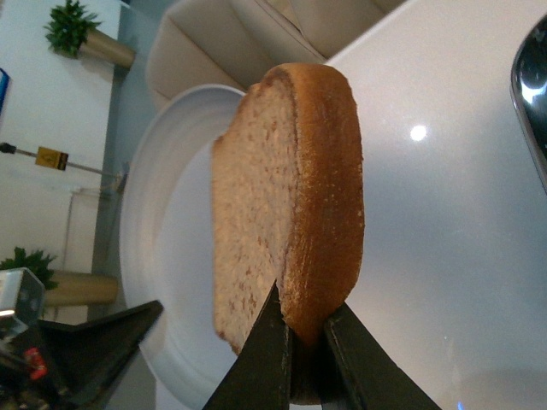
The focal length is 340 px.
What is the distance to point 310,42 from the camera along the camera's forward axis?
0.611 metres

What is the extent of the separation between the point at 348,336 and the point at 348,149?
0.042 metres

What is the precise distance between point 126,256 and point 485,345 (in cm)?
34.7

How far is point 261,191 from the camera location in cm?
13.0

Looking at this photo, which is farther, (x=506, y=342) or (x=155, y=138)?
(x=506, y=342)

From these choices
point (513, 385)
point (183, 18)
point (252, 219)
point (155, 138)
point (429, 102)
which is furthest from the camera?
point (183, 18)

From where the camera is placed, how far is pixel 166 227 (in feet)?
0.899

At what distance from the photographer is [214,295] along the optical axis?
0.613ft

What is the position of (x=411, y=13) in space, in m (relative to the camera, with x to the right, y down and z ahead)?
(0.198, -0.280, 0.482)

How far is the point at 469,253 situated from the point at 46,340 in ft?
1.260

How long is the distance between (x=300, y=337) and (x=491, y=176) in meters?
0.370

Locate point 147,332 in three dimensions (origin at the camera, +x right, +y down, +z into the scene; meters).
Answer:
(-0.094, 0.093, 0.253)

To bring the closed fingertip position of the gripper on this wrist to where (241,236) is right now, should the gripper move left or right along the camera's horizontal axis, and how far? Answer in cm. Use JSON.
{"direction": "left", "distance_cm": 2.2}

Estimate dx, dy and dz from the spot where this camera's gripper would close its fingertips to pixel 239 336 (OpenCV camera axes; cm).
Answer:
(-2.3, 3.3, 4.7)

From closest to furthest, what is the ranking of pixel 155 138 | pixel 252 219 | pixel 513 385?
pixel 252 219, pixel 155 138, pixel 513 385

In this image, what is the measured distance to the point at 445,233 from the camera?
0.382 m

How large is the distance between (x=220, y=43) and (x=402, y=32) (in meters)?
0.379

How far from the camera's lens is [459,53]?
418 millimetres

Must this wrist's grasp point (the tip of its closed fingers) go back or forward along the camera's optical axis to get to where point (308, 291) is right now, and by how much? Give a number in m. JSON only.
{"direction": "back", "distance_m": 0.024}

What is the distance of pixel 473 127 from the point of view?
0.385 metres

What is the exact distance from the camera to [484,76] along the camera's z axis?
39.0 cm

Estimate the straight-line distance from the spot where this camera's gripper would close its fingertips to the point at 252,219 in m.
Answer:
0.048

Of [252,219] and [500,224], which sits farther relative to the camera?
[500,224]

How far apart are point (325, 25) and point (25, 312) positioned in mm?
598

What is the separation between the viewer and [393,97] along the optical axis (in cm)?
47.1

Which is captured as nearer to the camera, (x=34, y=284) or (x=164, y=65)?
(x=34, y=284)

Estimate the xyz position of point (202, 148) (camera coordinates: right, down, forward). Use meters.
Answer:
(-0.053, -0.045, 0.254)
